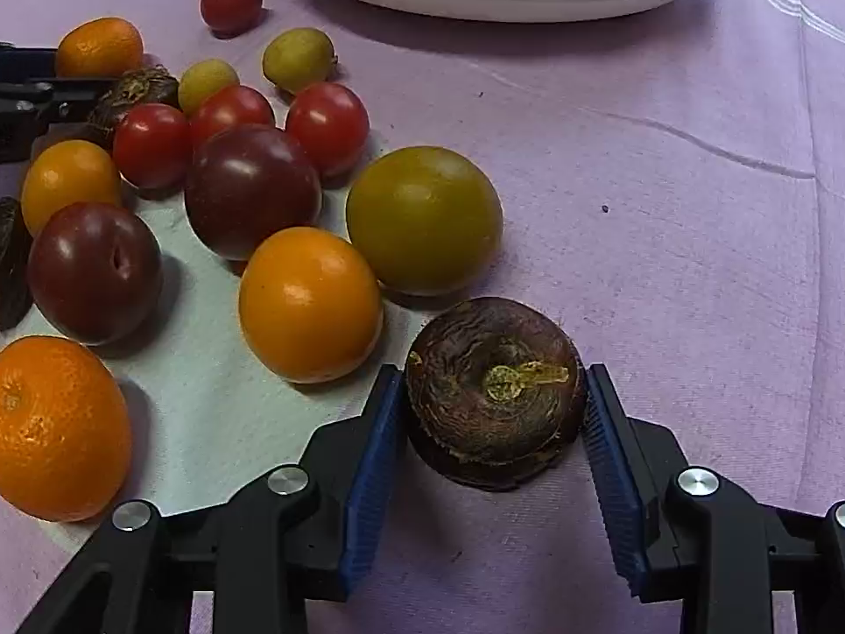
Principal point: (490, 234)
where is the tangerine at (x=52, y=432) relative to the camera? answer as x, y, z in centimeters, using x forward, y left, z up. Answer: (8.0, 9.3, -4.0)
